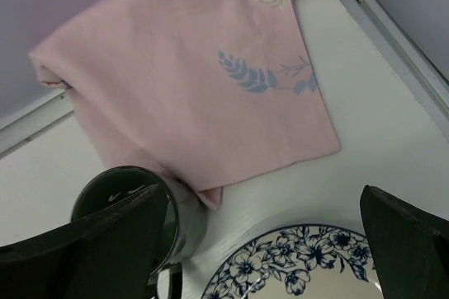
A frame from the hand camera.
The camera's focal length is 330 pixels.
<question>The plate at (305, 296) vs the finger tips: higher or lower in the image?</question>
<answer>Lower.</answer>
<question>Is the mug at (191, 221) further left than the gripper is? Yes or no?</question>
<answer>Yes.</answer>
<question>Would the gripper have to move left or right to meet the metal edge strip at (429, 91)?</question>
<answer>Right.</answer>
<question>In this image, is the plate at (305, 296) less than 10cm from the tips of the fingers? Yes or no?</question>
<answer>No.</answer>
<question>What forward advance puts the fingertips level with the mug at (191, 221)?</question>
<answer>About 4.9cm.</answer>
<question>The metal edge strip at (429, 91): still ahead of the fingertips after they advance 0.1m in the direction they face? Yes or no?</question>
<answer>Yes.</answer>
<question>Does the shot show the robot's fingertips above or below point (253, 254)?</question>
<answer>Above.</answer>
